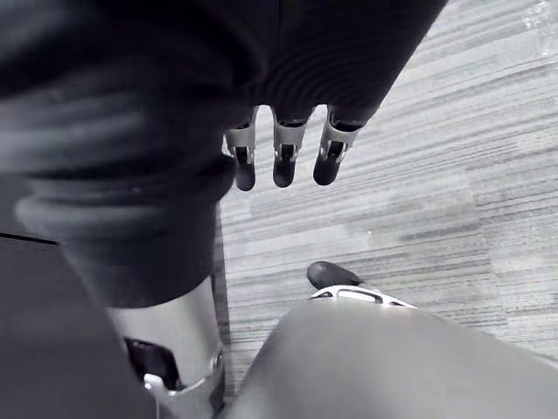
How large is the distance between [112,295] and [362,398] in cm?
7.6

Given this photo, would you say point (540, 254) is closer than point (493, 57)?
Yes

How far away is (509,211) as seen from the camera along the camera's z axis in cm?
47.3

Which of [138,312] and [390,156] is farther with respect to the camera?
[390,156]

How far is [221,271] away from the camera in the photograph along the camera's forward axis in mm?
660

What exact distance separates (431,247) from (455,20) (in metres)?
0.481

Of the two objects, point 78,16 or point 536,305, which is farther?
point 536,305

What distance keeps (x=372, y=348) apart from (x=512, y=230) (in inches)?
21.08

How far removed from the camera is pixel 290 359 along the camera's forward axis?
97mm

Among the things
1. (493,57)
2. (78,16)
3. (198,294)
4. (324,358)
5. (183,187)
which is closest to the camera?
(78,16)

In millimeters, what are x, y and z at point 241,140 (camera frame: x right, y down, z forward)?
(-17, -46, 151)

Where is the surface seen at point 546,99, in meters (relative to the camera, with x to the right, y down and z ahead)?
(0.504, -0.223, 0.471)

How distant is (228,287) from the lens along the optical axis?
2.125ft

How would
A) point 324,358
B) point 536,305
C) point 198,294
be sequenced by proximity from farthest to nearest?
point 536,305, point 324,358, point 198,294

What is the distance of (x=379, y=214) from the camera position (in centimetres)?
55.0

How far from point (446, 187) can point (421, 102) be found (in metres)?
0.187

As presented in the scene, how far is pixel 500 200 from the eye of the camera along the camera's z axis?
0.479 metres

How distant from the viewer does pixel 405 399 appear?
80mm

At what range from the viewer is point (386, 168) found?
0.558 meters

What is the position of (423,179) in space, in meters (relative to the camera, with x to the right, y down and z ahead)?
(0.304, -0.084, 0.530)

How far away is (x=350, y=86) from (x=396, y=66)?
0.014m

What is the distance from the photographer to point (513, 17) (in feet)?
1.664
